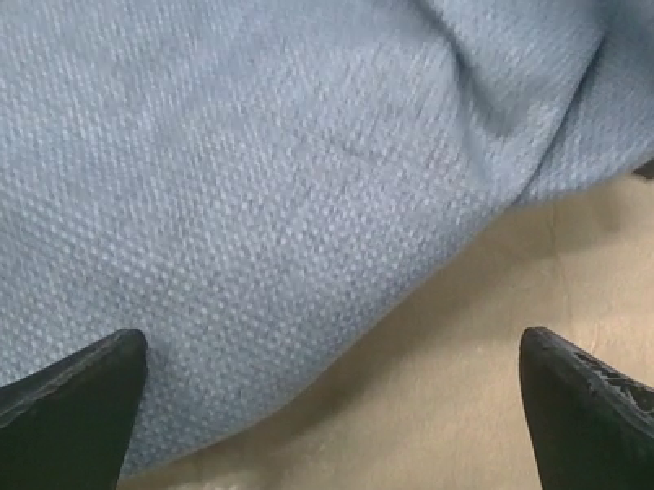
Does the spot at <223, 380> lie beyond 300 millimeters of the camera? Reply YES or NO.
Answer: NO
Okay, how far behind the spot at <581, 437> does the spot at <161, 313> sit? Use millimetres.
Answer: 46 millimeters
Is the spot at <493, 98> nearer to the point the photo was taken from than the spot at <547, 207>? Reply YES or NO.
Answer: YES
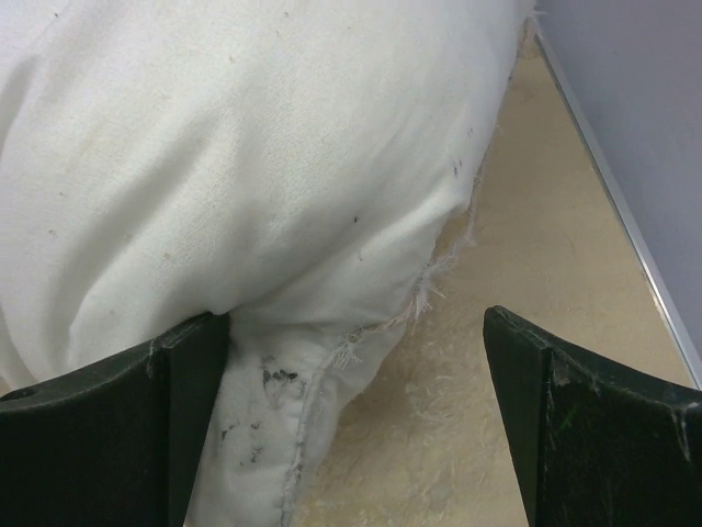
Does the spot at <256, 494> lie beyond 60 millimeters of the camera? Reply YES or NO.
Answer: YES
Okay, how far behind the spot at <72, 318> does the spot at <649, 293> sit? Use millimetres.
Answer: 167 millimeters
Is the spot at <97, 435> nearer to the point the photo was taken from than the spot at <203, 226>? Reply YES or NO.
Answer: YES
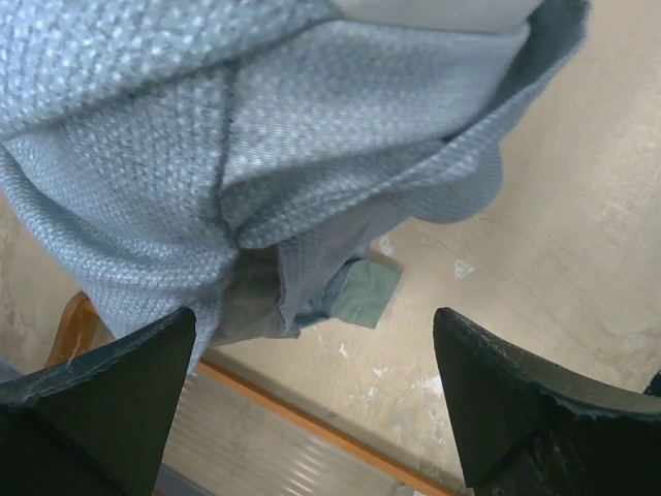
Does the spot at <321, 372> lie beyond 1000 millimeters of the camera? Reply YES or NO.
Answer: NO
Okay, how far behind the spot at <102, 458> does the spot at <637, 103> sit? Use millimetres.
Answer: 227 millimeters
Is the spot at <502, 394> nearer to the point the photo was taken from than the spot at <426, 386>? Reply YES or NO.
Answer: YES
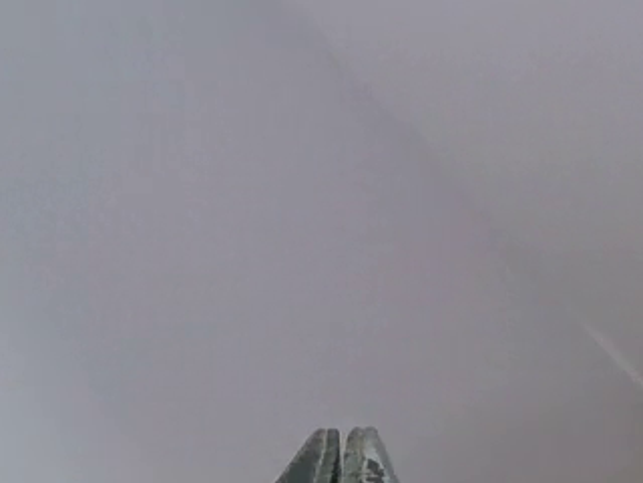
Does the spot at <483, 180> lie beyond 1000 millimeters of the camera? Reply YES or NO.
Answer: NO
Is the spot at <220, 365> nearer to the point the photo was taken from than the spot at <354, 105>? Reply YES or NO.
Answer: YES
